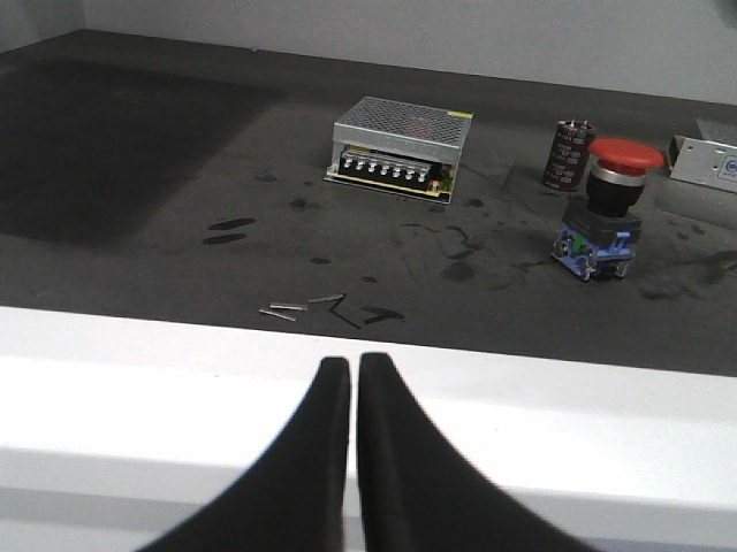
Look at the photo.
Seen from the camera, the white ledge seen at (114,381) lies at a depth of 19.8 centimetres.
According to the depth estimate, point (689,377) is 22.5 centimetres from the camera.
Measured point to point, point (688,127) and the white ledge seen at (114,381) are 76.9 centimetres apart.
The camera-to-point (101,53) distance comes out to 75.0 centimetres.
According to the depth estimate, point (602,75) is 90.9 centimetres from the camera.
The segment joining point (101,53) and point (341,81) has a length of 31.4 centimetres.
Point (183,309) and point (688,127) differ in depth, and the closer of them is point (183,309).
